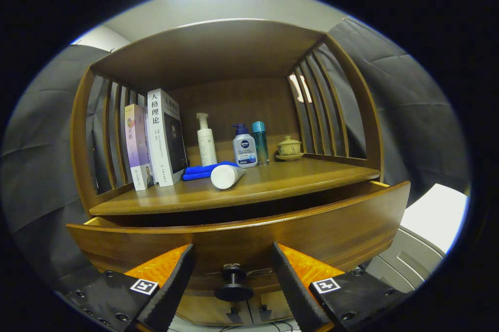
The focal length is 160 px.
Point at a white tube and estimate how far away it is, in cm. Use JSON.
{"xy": [228, 173], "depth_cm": 24.0}
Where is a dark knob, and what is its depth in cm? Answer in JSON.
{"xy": [232, 292], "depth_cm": 10.5}
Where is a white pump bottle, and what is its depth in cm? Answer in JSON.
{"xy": [204, 133], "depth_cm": 41.2}
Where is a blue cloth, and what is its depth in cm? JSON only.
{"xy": [197, 172], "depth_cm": 37.0}
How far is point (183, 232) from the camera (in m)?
0.14
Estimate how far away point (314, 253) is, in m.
0.14
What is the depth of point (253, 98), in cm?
48.4
